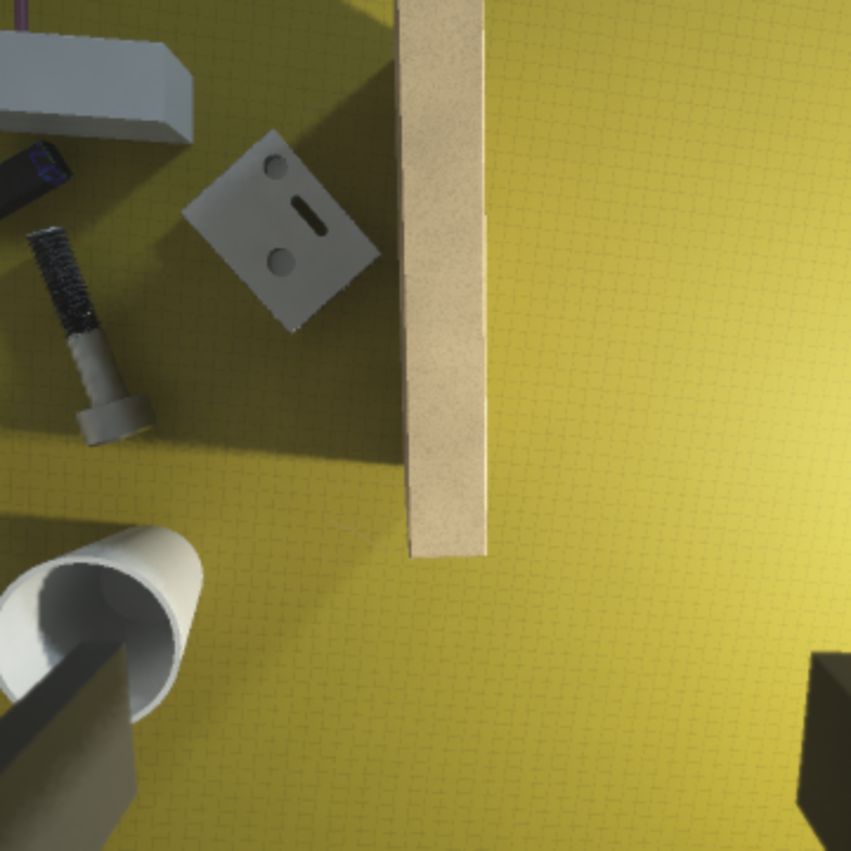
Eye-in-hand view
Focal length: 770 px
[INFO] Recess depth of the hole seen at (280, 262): 14 mm
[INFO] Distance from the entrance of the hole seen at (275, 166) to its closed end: 12 mm
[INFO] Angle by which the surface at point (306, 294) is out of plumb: 90°
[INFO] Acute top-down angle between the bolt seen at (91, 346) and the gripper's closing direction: 73°
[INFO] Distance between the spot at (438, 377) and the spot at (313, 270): 168 mm
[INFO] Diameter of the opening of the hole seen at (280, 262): 15 mm
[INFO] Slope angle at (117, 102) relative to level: 0°
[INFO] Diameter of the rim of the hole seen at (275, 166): 13 mm
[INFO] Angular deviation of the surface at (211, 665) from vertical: 90°
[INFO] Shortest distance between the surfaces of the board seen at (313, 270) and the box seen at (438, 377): 9 mm
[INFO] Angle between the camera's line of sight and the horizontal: 81°
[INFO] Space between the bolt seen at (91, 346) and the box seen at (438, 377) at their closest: 132 mm
